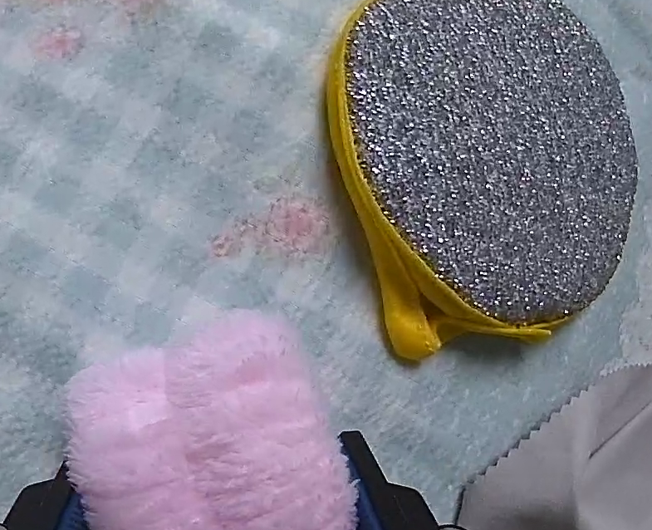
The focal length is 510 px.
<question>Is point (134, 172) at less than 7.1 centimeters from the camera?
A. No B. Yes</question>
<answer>A.</answer>
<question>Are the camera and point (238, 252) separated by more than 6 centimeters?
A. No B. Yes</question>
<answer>B.</answer>
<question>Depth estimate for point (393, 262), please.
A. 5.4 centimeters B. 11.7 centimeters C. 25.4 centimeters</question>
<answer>B.</answer>
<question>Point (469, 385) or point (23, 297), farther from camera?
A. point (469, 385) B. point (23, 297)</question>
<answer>A.</answer>
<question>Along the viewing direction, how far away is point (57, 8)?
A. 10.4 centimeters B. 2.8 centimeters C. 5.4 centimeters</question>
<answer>A.</answer>
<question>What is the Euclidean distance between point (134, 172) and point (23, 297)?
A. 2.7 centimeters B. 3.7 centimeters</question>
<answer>B.</answer>
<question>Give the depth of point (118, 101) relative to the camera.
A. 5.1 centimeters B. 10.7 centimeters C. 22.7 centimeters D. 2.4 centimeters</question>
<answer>B.</answer>
